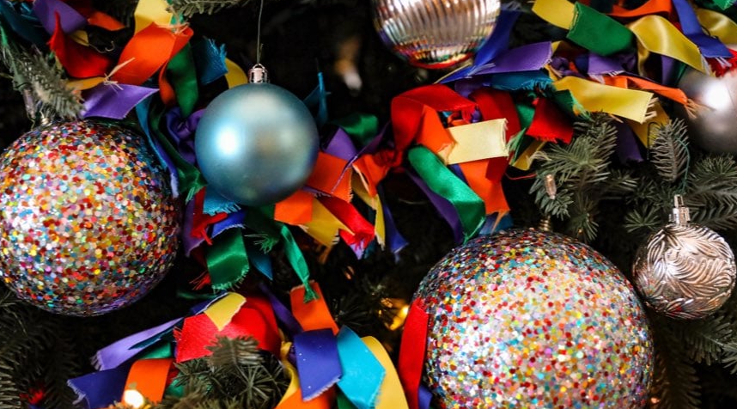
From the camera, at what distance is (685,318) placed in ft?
2.19

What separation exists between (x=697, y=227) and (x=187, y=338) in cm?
51

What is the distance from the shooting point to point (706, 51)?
26.9 inches

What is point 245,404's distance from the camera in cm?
58

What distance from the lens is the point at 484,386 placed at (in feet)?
1.89

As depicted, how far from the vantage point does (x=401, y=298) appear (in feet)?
2.48

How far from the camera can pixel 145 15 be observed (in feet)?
1.94

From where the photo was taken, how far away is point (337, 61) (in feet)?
2.26

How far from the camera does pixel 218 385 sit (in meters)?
0.58

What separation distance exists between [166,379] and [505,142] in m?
0.40

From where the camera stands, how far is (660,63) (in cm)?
71

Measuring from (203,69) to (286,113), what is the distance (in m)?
0.13

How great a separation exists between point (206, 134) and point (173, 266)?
0.68ft

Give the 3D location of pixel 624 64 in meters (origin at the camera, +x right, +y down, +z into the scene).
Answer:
(0.28, -0.15, 0.71)

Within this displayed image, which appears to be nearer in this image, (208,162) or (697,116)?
(208,162)

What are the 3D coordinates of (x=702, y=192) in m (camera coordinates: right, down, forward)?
(0.36, -0.01, 0.70)

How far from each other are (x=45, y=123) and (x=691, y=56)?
0.65 metres

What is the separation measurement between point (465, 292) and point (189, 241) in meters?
0.27

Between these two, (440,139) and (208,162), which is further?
(440,139)

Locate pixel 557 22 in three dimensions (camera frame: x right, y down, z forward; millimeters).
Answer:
(197, -190, 683)

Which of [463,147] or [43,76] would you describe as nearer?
[43,76]
